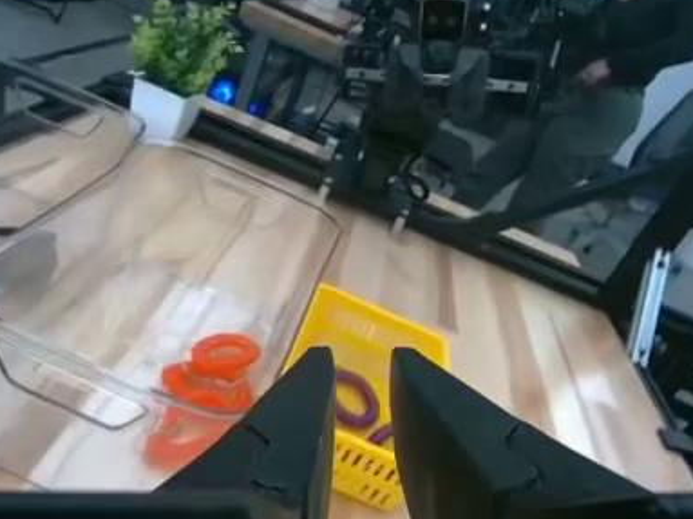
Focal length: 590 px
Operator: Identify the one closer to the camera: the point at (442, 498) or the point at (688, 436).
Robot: The point at (442, 498)
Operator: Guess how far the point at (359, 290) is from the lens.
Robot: 59.5cm
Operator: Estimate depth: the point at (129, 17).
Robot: 460.3cm
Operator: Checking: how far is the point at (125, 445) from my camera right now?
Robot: 33.2cm
